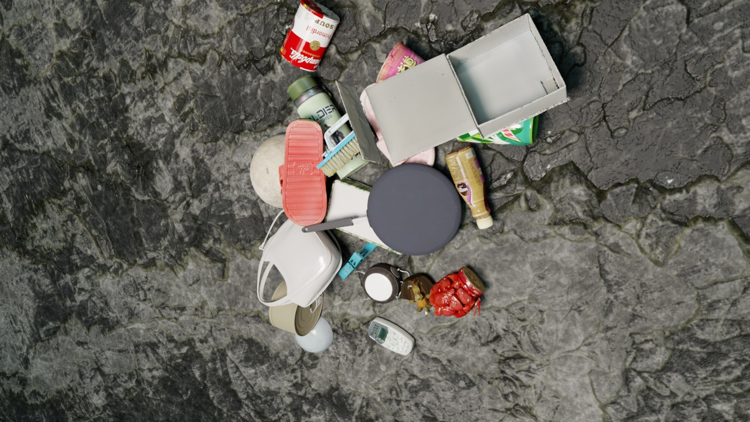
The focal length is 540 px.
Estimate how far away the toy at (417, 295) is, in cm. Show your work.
Edge pixels: (417, 273), (417, 311)
True span ≈ 8.4 cm
Span in the image = 311 - 273 = 38 px
Depth = focal length × true span / span in the image = 540 × 8.4 / 38 = 119.4 cm
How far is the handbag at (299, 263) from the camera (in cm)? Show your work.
Edge pixels: (288, 219), (288, 303)
True span ≈ 19.6 cm
Span in the image = 303 - 219 = 84 px
Depth = focal length × true span / span in the image = 540 × 19.6 / 84 = 126.0 cm
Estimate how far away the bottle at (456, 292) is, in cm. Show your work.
Edge pixels: (430, 291), (485, 291)
True span ≈ 11.7 cm
Span in the image = 485 - 430 = 55 px
Depth = focal length × true span / span in the image = 540 × 11.7 / 55 = 114.9 cm
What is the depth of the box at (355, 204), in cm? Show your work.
Edge pixels: (334, 180), (400, 254)
True span ≈ 21.8 cm
Span in the image = √((400 - 334)² + (254 - 180)²) = 99 px
Depth = focal length × true span / span in the image = 540 × 21.8 / 99 = 118.9 cm
